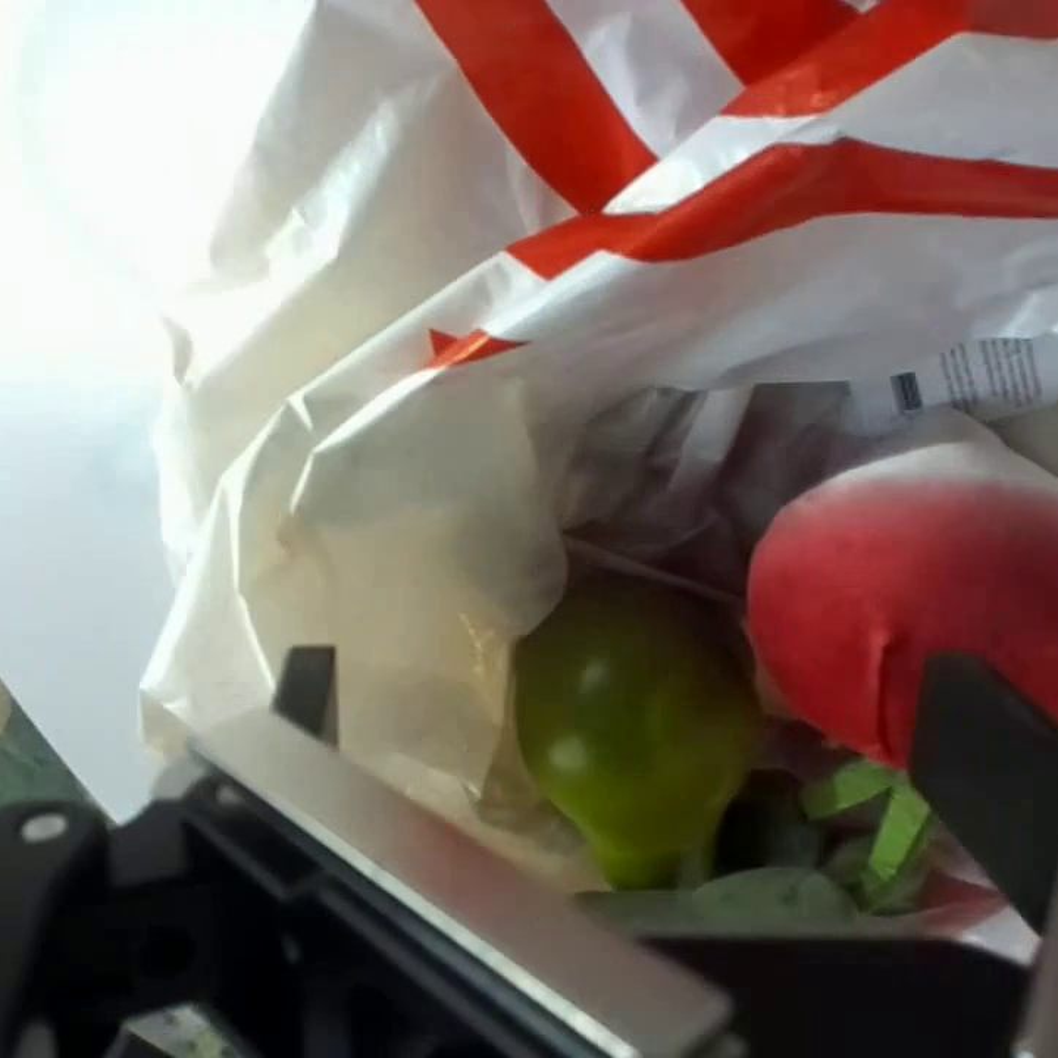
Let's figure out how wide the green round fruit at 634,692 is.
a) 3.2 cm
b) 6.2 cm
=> b
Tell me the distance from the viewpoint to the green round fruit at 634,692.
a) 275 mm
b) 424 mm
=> a
